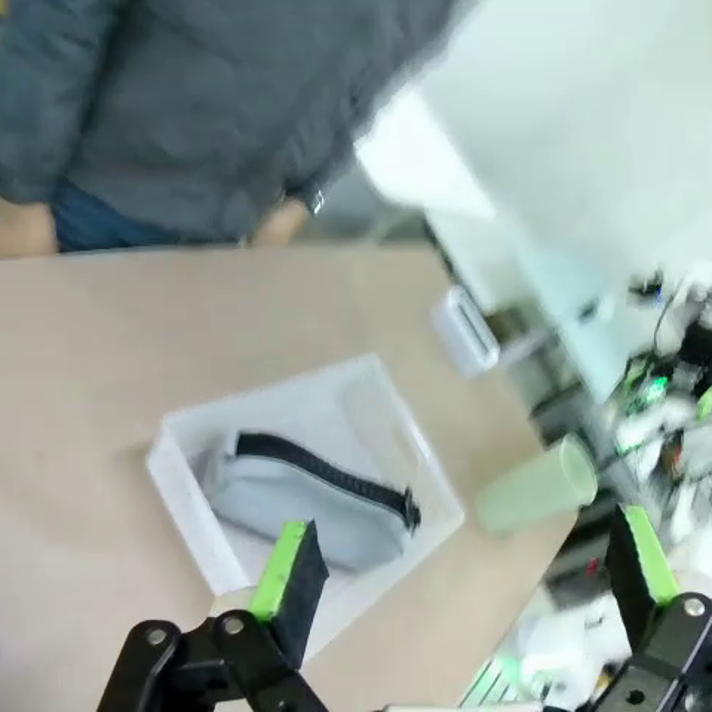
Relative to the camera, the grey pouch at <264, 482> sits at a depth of 43.6 cm.
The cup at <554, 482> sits 64.8 cm from the camera.
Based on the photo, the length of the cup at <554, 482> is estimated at 17.4 cm.
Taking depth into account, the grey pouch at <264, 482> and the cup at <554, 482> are 36.8 cm apart.
